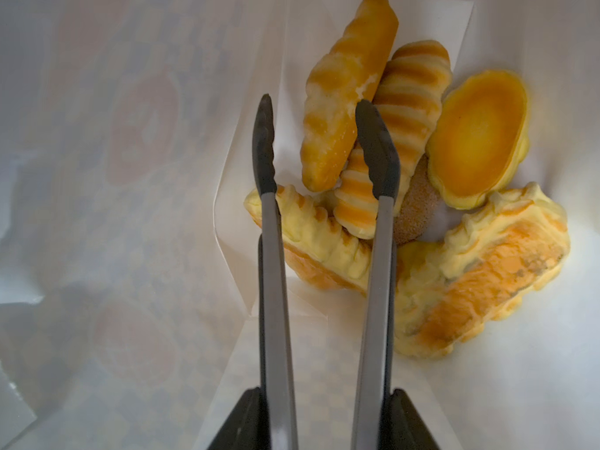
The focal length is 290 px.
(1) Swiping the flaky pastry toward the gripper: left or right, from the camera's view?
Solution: left
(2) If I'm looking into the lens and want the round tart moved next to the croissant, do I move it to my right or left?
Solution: right
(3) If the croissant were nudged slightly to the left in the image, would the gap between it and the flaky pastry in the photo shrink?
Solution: no
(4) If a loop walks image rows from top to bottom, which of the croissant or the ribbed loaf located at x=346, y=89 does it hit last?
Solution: the croissant
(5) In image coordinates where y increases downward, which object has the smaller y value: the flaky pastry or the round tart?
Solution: the round tart
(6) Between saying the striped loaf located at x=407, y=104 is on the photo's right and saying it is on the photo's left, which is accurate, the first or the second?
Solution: the first
